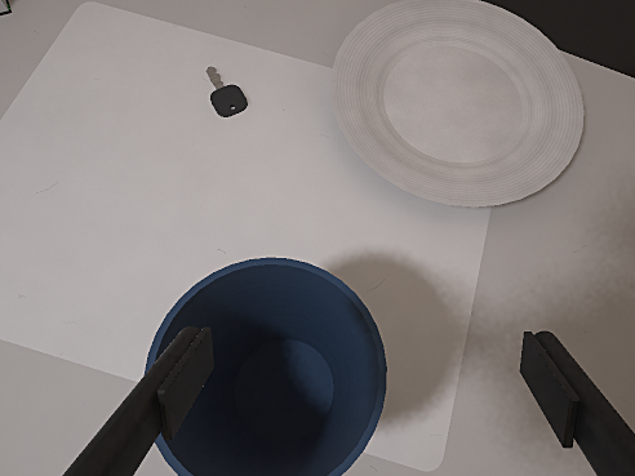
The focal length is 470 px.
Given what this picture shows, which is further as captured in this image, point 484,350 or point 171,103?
point 171,103

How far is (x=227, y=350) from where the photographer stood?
0.828 feet

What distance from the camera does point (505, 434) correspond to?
27.4 centimetres

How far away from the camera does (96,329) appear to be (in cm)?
29.6

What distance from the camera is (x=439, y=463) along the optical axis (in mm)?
268

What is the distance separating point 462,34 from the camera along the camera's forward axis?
1.224 ft

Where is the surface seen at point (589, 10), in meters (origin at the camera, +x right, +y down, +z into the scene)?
(0.922, -0.771, 1.542)

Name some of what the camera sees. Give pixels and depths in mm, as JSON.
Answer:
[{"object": "plate", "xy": [457, 101], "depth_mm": 355}, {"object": "key", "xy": [226, 96], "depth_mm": 355}, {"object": "cup", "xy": [275, 382], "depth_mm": 281}]

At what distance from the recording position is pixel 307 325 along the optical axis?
25.7 centimetres

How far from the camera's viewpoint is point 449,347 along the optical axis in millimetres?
292

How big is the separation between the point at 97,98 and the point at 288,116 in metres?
0.139

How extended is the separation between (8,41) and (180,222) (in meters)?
0.206

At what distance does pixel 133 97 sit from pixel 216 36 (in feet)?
0.266

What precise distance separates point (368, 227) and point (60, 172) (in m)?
0.214

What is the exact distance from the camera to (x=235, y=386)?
28.0 centimetres

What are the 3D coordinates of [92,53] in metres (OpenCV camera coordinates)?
(-0.170, -0.140, 0.372)
